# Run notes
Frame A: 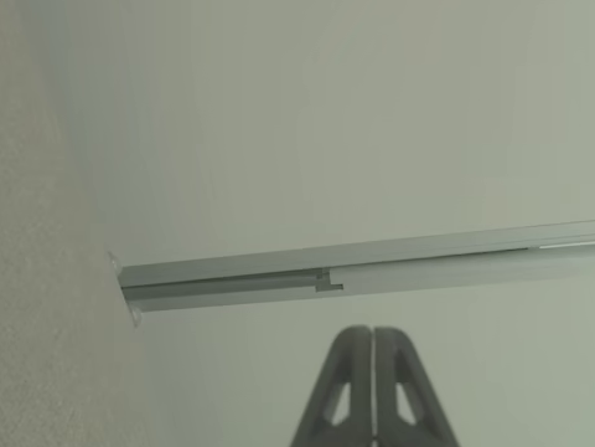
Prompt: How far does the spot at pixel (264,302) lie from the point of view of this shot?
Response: 74.7 centimeters

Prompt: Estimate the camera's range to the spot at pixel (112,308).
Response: 38.8 centimeters

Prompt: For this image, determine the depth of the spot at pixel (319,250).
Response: 70.8 centimeters

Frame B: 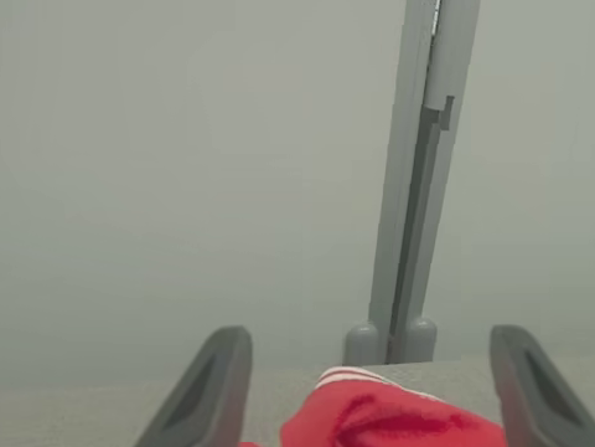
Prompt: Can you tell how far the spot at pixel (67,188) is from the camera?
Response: 58.0 centimeters

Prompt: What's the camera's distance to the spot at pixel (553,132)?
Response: 63.2 centimeters

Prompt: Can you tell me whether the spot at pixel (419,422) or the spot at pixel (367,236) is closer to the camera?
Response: the spot at pixel (419,422)

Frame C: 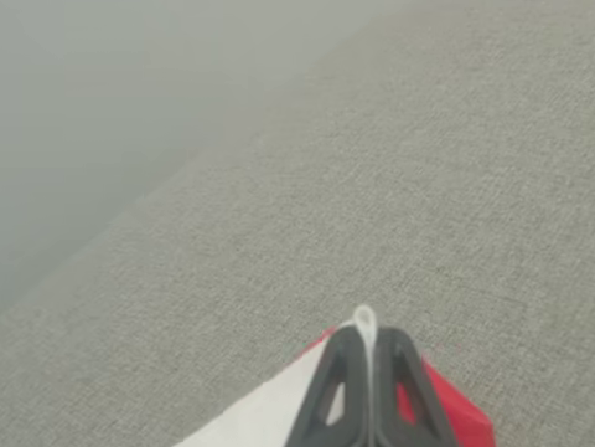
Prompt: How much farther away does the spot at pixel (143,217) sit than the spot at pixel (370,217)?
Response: 4.5 centimeters

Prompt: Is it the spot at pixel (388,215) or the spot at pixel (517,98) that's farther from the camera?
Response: the spot at pixel (517,98)

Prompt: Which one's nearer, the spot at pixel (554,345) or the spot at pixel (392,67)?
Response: the spot at pixel (554,345)

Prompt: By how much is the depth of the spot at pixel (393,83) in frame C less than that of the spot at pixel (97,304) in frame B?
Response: 28.7 centimeters

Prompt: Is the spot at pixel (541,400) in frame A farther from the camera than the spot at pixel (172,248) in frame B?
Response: yes

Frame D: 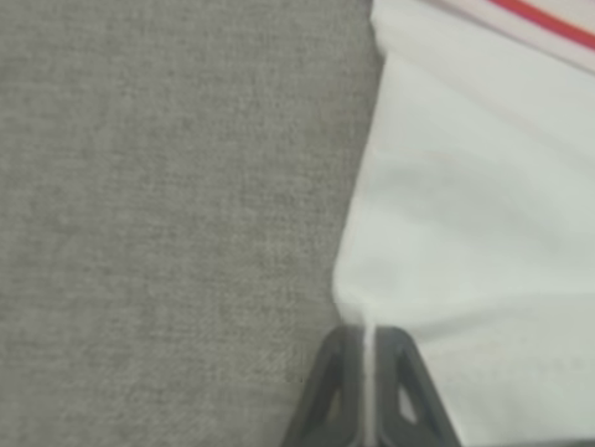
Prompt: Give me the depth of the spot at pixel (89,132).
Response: 11.6 centimeters

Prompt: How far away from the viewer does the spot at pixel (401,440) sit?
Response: 7.4 centimeters

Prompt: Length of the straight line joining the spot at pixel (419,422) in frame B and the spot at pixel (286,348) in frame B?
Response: 49.5 centimeters

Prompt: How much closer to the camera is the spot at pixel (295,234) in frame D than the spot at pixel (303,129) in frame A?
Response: 55.0 centimeters

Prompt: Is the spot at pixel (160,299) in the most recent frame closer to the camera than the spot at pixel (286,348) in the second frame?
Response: yes

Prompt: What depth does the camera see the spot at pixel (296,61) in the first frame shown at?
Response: 63.1 centimeters

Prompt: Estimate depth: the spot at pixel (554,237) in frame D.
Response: 10.3 centimeters

